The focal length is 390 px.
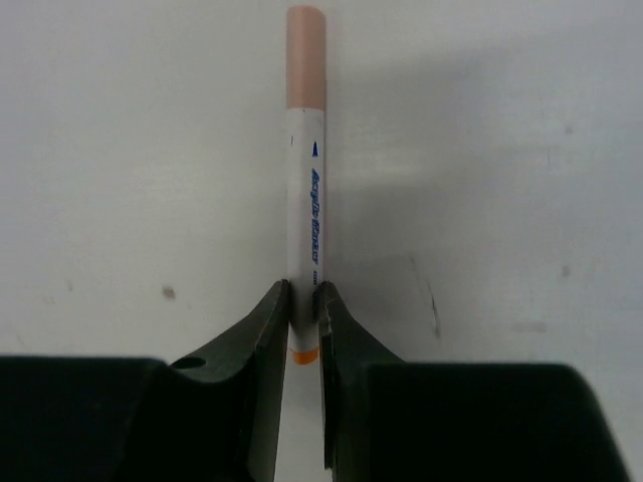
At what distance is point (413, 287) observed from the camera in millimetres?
143

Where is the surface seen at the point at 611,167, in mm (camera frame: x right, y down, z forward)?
(88, -24, 118)

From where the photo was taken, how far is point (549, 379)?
3.4 cm

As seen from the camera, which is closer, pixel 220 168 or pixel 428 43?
pixel 428 43

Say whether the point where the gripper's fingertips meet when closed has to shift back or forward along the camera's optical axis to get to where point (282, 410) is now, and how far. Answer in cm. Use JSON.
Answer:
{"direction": "forward", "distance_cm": 2.3}

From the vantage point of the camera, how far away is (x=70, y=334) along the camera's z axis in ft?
0.640

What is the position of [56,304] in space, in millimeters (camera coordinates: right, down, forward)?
(-131, 29, 193)

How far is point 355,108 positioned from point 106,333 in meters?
0.156

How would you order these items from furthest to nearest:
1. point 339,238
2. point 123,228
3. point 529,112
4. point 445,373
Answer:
point 123,228 → point 339,238 → point 529,112 → point 445,373

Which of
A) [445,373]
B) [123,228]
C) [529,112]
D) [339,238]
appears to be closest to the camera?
[445,373]

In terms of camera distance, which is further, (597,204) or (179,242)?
(179,242)

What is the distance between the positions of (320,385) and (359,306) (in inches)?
1.58

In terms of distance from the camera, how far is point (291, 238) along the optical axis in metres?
0.139

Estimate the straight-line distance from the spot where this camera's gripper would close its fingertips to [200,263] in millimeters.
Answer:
48

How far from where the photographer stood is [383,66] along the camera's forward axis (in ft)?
0.418

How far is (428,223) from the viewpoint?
136mm

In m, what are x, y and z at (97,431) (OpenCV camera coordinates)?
(-0.018, 0.015, 0.031)

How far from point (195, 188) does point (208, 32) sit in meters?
0.057

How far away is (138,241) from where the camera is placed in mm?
170

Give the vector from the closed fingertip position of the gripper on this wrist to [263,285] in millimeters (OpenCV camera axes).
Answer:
(-17, -1, 10)

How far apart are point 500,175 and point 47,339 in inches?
8.82

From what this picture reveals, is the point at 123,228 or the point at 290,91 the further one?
the point at 123,228

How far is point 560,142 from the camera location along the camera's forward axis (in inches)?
4.70

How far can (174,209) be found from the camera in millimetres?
161

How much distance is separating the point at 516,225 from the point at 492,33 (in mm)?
60

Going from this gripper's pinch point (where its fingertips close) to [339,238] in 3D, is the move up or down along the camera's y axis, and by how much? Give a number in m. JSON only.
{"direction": "up", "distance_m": 0.020}

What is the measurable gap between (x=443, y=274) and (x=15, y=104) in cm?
19.2
